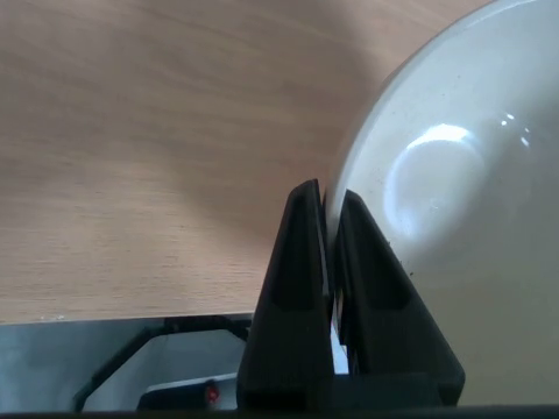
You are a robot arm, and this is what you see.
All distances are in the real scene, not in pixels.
The spot at pixel (x=390, y=142) and the spot at pixel (x=485, y=84): distance? Answer in a sentence.
Answer: The spot at pixel (x=485, y=84) lies at a distance from the spot at pixel (x=390, y=142) of about 4.0 cm.
Estimate the camera's range to the spot at pixel (x=92, y=240). Answer in a sentence.
Answer: The z-distance from the camera to the spot at pixel (x=92, y=240) is 14.5 cm.
Report the depth value at the spot at pixel (x=118, y=163). Answer in a sentence.
Answer: As far as I can tell, the spot at pixel (x=118, y=163) is 15.2 cm from the camera.
Does the spot at pixel (x=485, y=84) lie beyond 7 cm of the camera?
Answer: yes
Report the depth value at the spot at pixel (x=390, y=142). Answer in a sentence.
Answer: The camera's distance to the spot at pixel (x=390, y=142) comes out to 14.1 cm.
How far does the spot at pixel (x=323, y=50) lie from the point of view of this shot? Answer in a sentence.
Answer: The image puts the spot at pixel (x=323, y=50) at a depth of 20.1 cm.
Estimate depth: the spot at pixel (x=111, y=34). Answer in a sentence.
Answer: The range from the camera to the spot at pixel (x=111, y=34) is 15.4 cm.
distance from camera to the spot at pixel (x=488, y=135)? Answer in a sentence.
Answer: The spot at pixel (x=488, y=135) appears at a camera distance of 15.2 cm.
